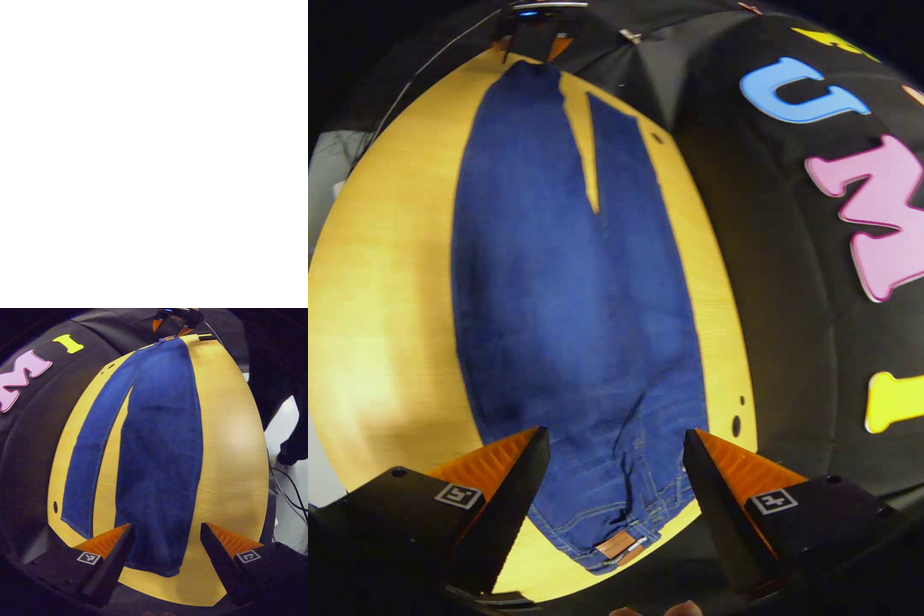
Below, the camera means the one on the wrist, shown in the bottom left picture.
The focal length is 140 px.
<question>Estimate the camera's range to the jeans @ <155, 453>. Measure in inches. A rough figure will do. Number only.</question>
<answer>9</answer>
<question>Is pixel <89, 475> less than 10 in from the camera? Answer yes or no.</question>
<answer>no</answer>
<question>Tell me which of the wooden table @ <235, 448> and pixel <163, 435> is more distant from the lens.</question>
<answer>pixel <163, 435></answer>
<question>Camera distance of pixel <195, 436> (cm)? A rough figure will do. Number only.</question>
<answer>21</answer>
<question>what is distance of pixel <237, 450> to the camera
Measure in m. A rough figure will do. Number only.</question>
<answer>0.17</answer>
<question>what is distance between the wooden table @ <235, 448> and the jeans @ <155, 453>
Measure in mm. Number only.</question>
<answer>133</answer>
